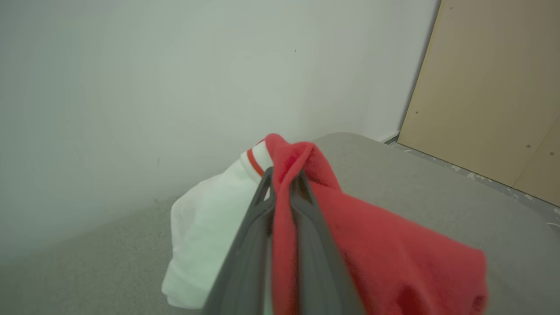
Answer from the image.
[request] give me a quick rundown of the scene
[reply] A gripper with dark fingers is at the bottom center, with bunched red and white fabric around it. Behind that is a grey surface, a pale wall or panel, and a tan board at the upper right.
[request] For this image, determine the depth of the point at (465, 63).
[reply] That's 92.3cm.
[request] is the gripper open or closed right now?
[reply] It looks closed, with the fingertips together pinching the fabric.
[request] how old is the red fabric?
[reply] Can't tell its age from a photo.
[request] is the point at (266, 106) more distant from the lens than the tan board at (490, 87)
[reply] No.
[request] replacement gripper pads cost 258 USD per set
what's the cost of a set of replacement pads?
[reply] 258 USD
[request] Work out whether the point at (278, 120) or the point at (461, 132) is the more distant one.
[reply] The point at (461, 132) is deeper.
